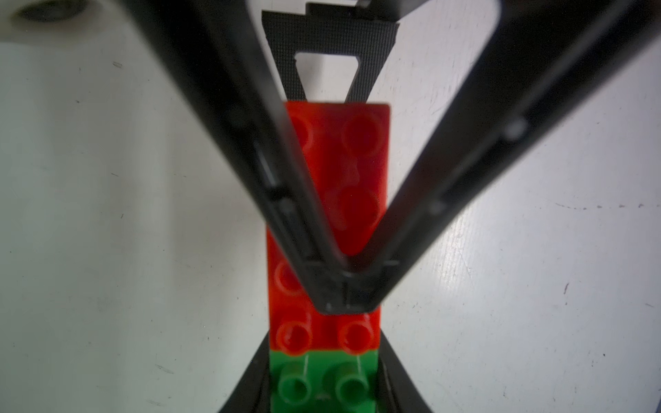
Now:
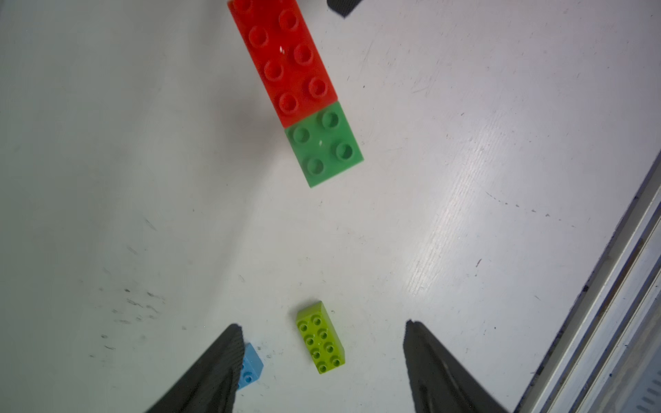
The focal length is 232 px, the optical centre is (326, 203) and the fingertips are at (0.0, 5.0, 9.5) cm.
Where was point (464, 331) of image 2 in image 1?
[568, 370]
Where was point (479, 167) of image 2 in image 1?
[539, 177]
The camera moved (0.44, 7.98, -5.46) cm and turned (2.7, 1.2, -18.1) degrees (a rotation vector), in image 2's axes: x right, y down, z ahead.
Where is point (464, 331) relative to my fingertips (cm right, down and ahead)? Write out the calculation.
In image 1: (568, 370)
Lens distortion: small
With the camera's turn undone = (568, 370) rotated by (-2.7, -1.2, 18.1) degrees = (502, 453)
Shift in y = 453 − 331 = 122 px
Pixels from centre = 453 − 203 = 250 px
Depth = (focal length × move down − pixels from centre × move ahead) / shift = (232 × 7.98 − 250 × (-5.46)) / 122 = (1851.36 − (-1365)) / 122 = 3216.36 / 122 = 26.4 cm
Right of the camera ≈ 15.8 cm
Down from the camera ≈ 13.8 cm
From the fingertips = (right, down, depth) − fingertips = (15.8, 13.8, 26.4) − (0.0, 5.0, 9.5) = (15.8, 8.8, 16.9) cm
Between the fingers? no
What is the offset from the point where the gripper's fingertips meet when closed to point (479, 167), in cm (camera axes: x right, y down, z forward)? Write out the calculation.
In image 1: (539, 177)
Lens distortion: small
With the camera's turn undone = (539, 177) rotated by (-2.7, -1.2, 18.1) degrees = (527, 254)
Shift in y = 254 − 167 = 87 px
Pixels from centre = 254 − 203 = 51 px
Depth = (focal length × move down − pixels from centre × move ahead) / shift = (232 × 7.98 − 51 × (-5.46)) / 87 = (1851.36 − (-278.46)) / 87 = 2129.82 / 87 = 24.5 cm
Right of the camera ≈ 16.1 cm
Down from the camera ≈ -3.6 cm
From the fingertips = (right, down, depth) − fingertips = (16.1, -3.6, 24.5) − (0.0, 5.0, 9.5) = (16.1, -8.6, 15.0) cm
Between the fingers? no
